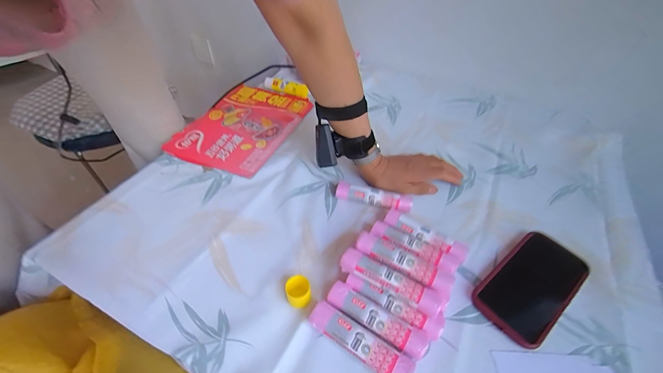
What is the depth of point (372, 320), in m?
0.322
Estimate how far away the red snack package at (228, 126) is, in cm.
61.1
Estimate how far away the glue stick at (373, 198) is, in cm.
46.0
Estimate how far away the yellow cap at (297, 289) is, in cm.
35.3
